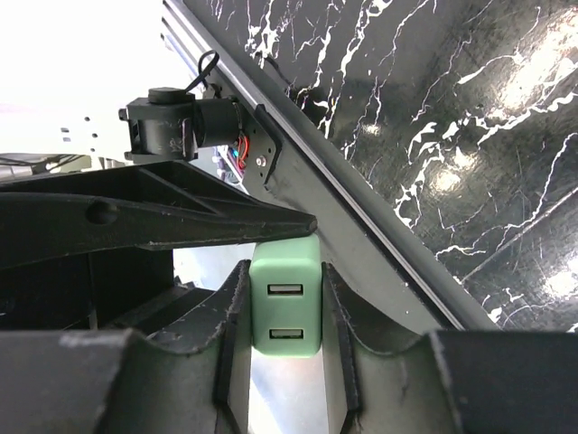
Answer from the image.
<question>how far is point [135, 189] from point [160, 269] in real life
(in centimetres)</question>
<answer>4.9</answer>
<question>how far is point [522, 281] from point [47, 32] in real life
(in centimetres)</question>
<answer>72.6</answer>
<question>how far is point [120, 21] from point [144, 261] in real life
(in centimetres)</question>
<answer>61.0</answer>
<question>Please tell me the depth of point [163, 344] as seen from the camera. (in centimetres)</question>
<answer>6.8</answer>
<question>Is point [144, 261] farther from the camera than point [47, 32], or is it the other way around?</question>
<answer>point [47, 32]</answer>
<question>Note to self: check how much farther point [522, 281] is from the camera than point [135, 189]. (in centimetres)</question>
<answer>9.4</answer>
